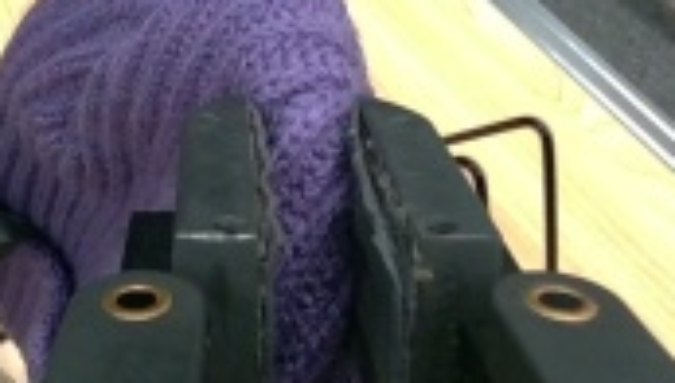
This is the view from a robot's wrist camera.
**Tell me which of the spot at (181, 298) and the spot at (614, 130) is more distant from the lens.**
spot at (614, 130)

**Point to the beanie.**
(146, 72)

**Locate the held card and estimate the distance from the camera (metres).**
Can't see any held card

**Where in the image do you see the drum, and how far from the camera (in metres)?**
No drum visible

